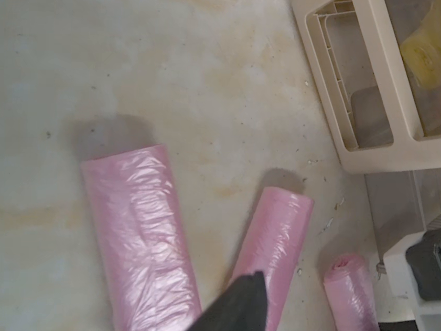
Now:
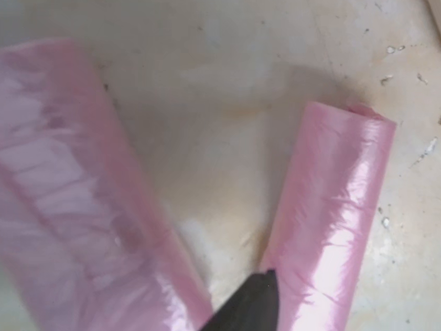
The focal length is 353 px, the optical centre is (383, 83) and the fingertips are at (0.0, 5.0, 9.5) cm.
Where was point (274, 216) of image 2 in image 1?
[235, 260]
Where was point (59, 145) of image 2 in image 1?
[162, 194]
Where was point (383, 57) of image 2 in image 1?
[305, 165]
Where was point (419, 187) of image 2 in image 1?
[321, 250]
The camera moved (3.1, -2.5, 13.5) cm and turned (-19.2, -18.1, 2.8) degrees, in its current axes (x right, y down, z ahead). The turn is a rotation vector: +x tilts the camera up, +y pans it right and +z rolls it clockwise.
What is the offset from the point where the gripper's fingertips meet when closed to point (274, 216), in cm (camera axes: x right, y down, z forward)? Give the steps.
In image 1: (235, 260)
Lens distortion: small
Without the rotation = (235, 260) rotated by (19.2, 18.1, -2.8) degrees = (368, 125)
Shift in x = 368 - 274 = 94 px
Pixels from centre = 368 - 383 = -15 px
Depth = (focal length · move right - pixels from centre · move ahead) / shift = (353 · 3.1 - (-15) · 13.5) / 94 = (1094.3 - (-202.5)) / 94 = 1296.8 / 94 = 13.8 cm
Right of the camera ≈ -4.3 cm
Down from the camera ≈ 4.8 cm
From the fingertips = (right, down, depth) - fingertips = (-4.3, 4.8, 13.8) - (0.0, 5.0, 9.5) = (-4.3, -0.2, 4.3) cm
Between the fingers? no
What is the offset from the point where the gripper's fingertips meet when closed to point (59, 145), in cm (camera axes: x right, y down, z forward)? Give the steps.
In image 1: (162, 194)
Lens distortion: small
Without the rotation = (162, 194) rotated by (19.2, 18.1, -2.8) degrees = (304, 72)
Shift in x = 304 - 59 = 245 px
Pixels from centre = 304 - 383 = -79 px
Depth = (focal length · move right - pixels from centre · move ahead) / shift = (353 · 3.1 - (-79) · 13.5) / 245 = (1094.3 - (-1066.5)) / 245 = 2160.8 / 245 = 8.8 cm
Right of the camera = (x - centre x) · depth / focal length = (59 - 383) · 8.8 / 353 = -8.1 cm
Down from the camera = (y - centre y) · depth / focal length = (145 - 83) · 8.8 / 353 = 1.5 cm
From the fingertips = (right, down, depth) - fingertips = (-8.1, 1.5, 8.8) - (0.0, 5.0, 9.5) = (-8.1, -3.5, -0.7) cm
Between the fingers? no
